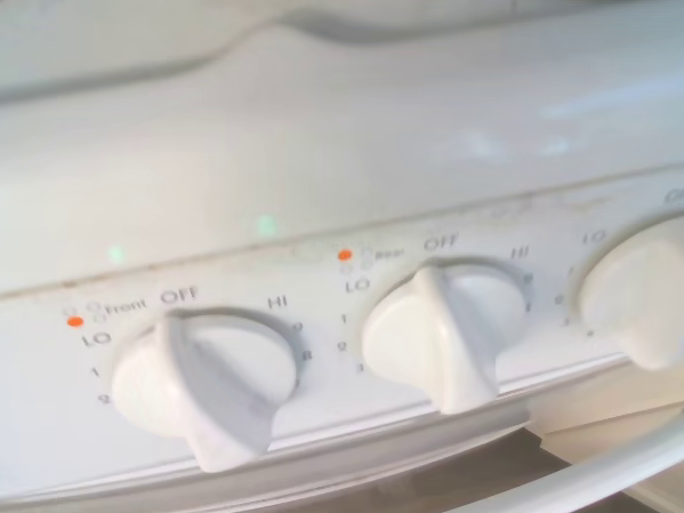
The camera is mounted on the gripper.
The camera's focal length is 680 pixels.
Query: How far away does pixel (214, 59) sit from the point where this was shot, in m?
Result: 0.169 m
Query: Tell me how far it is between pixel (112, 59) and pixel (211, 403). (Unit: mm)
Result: 88 mm
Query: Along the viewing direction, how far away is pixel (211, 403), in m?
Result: 0.177 m
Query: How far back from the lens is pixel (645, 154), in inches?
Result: 7.0 in
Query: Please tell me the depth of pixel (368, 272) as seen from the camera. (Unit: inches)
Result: 7.3 in
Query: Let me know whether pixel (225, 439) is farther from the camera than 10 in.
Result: no
